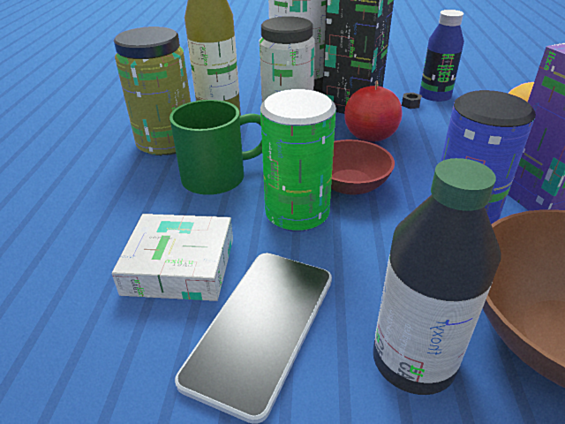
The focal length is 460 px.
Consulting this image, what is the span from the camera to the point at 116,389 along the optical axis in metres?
0.319

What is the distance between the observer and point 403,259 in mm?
258

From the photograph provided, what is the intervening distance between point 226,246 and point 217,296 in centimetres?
4.9

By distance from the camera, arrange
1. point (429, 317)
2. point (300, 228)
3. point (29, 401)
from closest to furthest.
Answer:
point (429, 317) < point (29, 401) < point (300, 228)

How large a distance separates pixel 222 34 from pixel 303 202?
0.258 meters

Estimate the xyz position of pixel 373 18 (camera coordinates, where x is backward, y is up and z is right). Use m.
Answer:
(-0.560, 0.236, 0.112)

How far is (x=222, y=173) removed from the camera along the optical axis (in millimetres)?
489

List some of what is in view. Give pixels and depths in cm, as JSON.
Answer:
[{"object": "bottle", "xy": [442, 57], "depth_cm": 64.2}, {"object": "phone", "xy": [255, 338], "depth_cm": 34.2}, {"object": "jar", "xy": [286, 55], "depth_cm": 52.9}, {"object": "bowl", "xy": [359, 166], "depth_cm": 52.9}]

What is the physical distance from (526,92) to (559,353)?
0.335m

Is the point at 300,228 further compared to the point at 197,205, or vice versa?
the point at 197,205

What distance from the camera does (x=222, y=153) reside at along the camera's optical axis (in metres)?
0.476

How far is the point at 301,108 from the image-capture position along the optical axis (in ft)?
1.281

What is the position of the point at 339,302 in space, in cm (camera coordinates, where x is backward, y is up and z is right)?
(-37.9, -7.5, 4.7)

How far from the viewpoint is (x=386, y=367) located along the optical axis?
316mm

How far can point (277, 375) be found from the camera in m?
0.317

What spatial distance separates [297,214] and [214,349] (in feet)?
0.501

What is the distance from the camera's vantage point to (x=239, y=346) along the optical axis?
33.6cm

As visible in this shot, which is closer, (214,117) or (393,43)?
(214,117)
